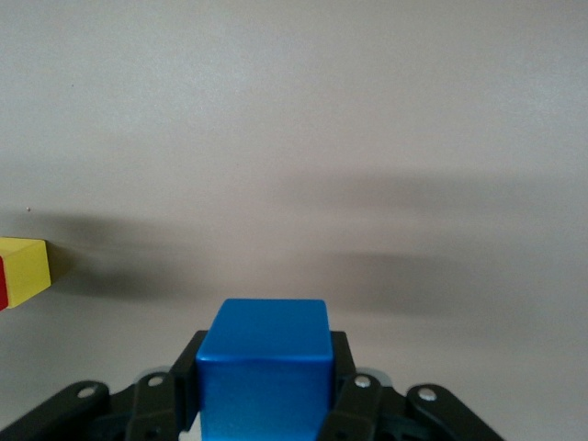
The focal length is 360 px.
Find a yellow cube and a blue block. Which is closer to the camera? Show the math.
Yellow cube: at (25, 277), depth ≈ 32.5 cm
Blue block: at (264, 357), depth ≈ 12.9 cm
Compare the depths: 12.9 < 32.5
Closer: blue block
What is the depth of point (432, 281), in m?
0.333
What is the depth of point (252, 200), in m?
0.324
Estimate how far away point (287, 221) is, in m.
0.327
